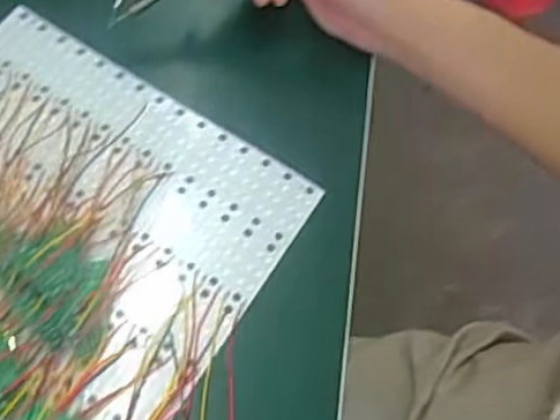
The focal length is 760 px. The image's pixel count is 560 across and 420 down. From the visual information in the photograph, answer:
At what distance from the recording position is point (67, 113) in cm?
46.5

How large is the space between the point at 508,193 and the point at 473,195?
65 millimetres

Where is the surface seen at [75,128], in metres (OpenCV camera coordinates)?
(-0.127, -0.051, 0.461)

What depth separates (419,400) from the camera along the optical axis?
0.534 metres

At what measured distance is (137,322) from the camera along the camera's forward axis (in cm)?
41.7

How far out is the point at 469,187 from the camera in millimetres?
1391

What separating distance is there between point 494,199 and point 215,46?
96.1 cm

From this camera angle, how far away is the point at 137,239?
43.8 cm

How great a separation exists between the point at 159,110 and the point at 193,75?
0.242 ft

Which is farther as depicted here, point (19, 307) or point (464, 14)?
point (464, 14)

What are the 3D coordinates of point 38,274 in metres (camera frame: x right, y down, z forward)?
(-0.127, 0.033, 0.389)

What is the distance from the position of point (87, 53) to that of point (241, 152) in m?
0.123

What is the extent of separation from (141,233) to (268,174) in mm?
87

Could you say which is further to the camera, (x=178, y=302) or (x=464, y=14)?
(x=464, y=14)

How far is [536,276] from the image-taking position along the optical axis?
1320 mm

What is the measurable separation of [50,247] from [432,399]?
28.4 cm

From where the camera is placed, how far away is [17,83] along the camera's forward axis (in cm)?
47.1

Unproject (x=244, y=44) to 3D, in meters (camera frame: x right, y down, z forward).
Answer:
(-0.027, -0.120, 0.547)

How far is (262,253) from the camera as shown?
44.9 centimetres

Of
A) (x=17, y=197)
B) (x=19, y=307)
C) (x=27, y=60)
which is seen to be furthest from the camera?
(x=27, y=60)

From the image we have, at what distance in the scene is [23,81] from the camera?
1.552ft

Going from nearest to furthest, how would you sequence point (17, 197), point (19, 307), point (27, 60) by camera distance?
1. point (19, 307)
2. point (17, 197)
3. point (27, 60)
